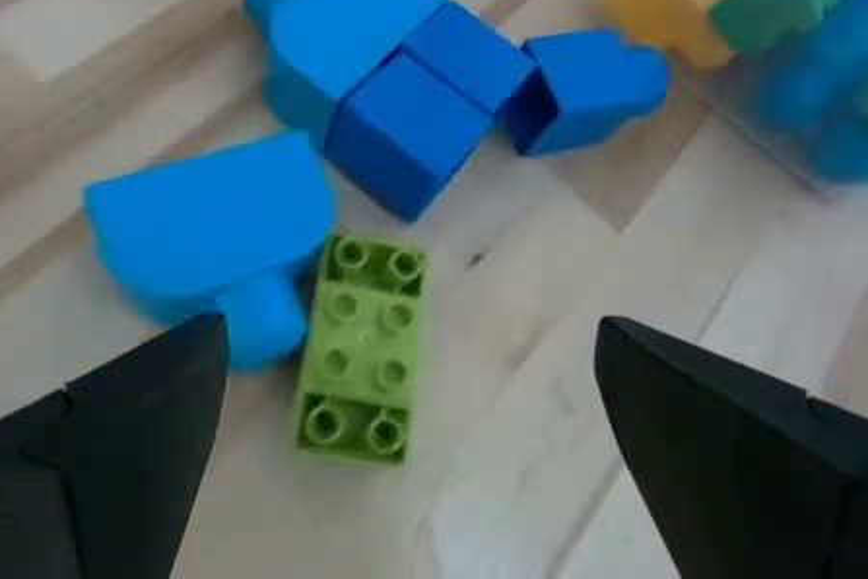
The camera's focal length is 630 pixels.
Prompt: Gripper aimed at the green block at pixel (364,342), within 0.6 inches?
Response: No

Prompt: By how much should the gripper move forward to bring its tips level with the green block at pixel (364,342) in inches?
Response: 2.3 inches

